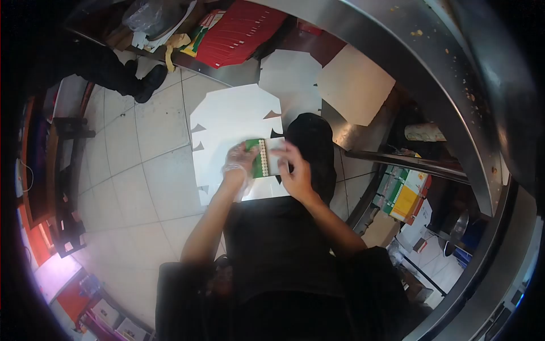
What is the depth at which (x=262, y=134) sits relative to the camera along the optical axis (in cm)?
48.4

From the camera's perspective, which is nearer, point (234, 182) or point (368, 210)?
point (234, 182)

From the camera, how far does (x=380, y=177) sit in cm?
80.3

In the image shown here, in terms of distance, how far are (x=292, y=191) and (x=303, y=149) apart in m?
0.196

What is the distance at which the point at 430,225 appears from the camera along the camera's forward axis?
0.861m

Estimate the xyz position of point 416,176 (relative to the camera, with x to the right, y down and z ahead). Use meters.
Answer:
(0.674, -0.007, 0.680)

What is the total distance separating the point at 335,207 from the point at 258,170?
66.4cm

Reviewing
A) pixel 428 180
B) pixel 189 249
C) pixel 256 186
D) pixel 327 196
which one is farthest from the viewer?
pixel 428 180

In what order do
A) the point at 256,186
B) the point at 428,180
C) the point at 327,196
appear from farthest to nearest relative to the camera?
the point at 428,180 > the point at 327,196 > the point at 256,186

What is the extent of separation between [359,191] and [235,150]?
802mm

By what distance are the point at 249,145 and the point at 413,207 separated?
861 mm

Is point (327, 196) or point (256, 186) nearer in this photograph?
point (256, 186)

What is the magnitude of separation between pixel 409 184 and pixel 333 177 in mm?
462

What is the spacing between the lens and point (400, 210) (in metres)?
0.718

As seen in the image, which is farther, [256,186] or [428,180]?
[428,180]

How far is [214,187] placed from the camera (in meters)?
0.486

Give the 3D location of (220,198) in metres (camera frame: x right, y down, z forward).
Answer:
(-0.143, 0.049, 0.391)

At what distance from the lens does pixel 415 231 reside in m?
0.834

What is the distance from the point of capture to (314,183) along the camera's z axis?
56.0cm

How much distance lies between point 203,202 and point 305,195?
0.303m

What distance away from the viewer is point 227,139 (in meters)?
0.481

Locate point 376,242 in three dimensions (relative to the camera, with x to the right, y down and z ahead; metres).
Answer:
(0.504, 0.346, 0.785)

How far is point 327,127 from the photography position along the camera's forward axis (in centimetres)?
61.5
